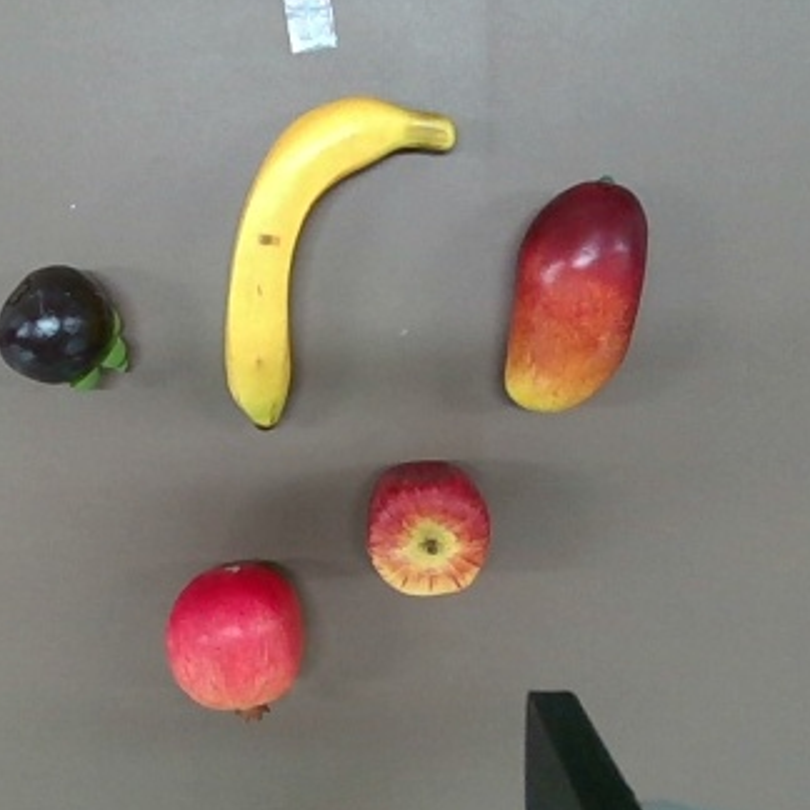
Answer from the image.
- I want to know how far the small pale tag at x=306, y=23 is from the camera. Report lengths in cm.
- 50.8 cm
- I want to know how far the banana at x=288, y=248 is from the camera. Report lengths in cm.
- 50.0 cm
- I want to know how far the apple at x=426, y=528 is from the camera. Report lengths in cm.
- 49.5 cm
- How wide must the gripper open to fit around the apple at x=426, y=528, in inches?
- 2.5 in
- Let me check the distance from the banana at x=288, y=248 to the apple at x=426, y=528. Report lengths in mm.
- 160 mm
